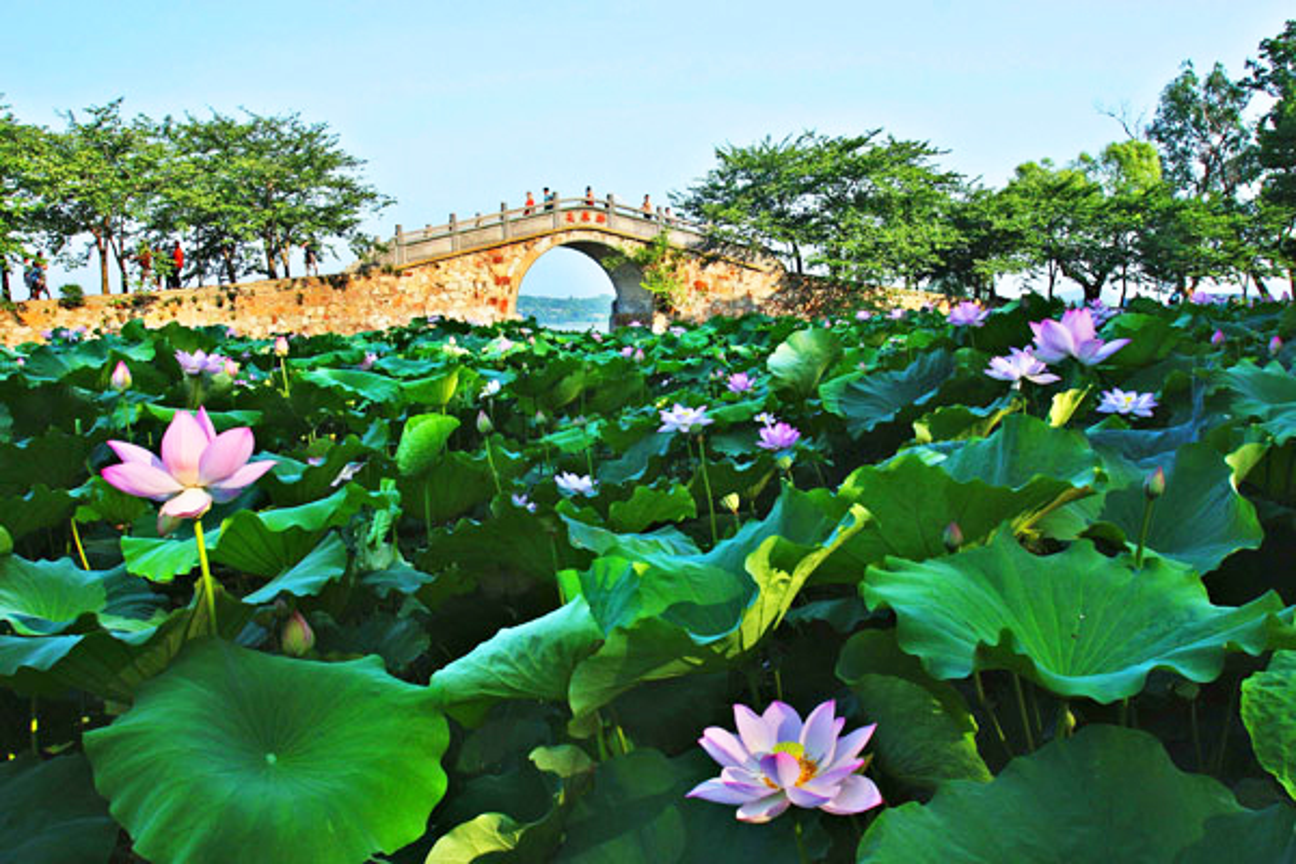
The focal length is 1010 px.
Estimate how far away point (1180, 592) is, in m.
1.305
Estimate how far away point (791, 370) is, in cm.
162.5
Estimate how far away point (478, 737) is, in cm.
131.7
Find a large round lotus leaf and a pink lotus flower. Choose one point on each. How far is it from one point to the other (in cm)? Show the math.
Large round lotus leaf: at (1065, 618), depth ~ 130.7 cm
Pink lotus flower: at (789, 763), depth ~ 126.1 cm
Offset in the image plane ~ 40.2 cm
Depth offset = 130.7 - 126.1 = 4.6 cm
Distance = sqrt(offset in the image plane**2 + depth offset**2) = sqrt(40.2**2 + 4.6**2) = 40.5 cm
